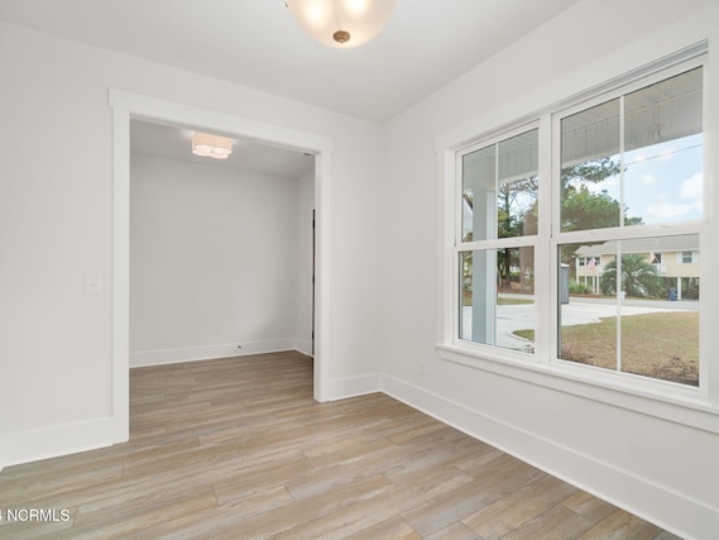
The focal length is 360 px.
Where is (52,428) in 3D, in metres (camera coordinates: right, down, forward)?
(-2.09, 1.08, 2.46)

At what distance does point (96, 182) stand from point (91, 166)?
12 cm

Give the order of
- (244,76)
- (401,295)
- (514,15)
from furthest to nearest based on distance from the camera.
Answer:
(401,295) → (244,76) → (514,15)

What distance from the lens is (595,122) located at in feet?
7.34

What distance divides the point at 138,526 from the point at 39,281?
1.74 m

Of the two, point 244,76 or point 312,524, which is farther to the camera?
point 244,76

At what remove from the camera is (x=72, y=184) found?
2.55m

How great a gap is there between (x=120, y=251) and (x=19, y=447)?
1414 millimetres

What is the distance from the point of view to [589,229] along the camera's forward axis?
2223mm

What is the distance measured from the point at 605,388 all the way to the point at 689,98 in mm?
1594

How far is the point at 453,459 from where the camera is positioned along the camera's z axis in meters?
2.43

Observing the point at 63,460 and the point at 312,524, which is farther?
the point at 63,460

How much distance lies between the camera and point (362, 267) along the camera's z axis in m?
3.82

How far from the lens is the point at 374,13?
1483 millimetres

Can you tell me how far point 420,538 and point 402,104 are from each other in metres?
3.40

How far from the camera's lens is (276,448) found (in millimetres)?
2580

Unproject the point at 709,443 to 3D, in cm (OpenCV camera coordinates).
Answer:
(162, 80, 166)

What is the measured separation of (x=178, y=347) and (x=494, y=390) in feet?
14.3

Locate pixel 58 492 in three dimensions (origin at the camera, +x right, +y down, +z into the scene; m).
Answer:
(-1.70, 1.26, 2.05)

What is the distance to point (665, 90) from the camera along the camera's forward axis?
1.94 metres

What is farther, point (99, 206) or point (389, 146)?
point (389, 146)

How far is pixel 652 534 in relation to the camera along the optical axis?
1722 mm

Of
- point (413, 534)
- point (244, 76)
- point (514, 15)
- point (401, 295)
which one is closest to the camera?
point (413, 534)
